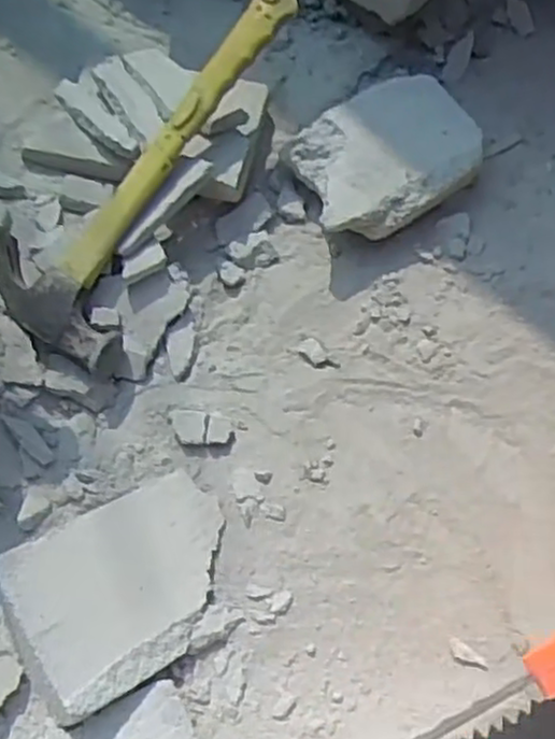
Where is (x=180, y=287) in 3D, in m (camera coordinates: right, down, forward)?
(-0.065, -0.055, 0.529)

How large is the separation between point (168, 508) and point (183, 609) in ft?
0.206

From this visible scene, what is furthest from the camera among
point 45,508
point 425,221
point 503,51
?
point 503,51

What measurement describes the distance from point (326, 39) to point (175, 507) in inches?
15.56

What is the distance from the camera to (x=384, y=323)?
1.820 ft

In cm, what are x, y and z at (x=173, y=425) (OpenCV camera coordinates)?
(-6.6, 3.6, 50.2)

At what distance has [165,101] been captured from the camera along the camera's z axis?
1.820 feet

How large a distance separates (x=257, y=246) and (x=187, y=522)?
204 millimetres

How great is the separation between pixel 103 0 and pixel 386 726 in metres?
0.582

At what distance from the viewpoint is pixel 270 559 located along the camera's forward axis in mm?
487

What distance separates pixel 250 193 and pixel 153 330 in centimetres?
13.5

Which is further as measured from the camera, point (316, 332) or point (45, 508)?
point (316, 332)

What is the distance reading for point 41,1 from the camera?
645 millimetres

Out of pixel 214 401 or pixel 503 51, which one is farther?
pixel 503 51

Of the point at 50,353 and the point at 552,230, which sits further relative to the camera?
the point at 552,230

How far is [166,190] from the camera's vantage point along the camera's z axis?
0.516 m

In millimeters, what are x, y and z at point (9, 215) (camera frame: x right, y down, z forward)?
(-186, -106, 547)

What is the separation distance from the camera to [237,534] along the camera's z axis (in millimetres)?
490

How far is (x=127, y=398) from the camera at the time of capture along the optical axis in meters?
0.509

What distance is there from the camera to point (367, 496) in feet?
1.667

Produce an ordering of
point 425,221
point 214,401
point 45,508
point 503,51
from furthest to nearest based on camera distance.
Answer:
point 503,51 → point 425,221 → point 214,401 → point 45,508

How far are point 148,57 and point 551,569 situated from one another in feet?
1.469

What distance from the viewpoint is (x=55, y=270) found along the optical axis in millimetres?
499
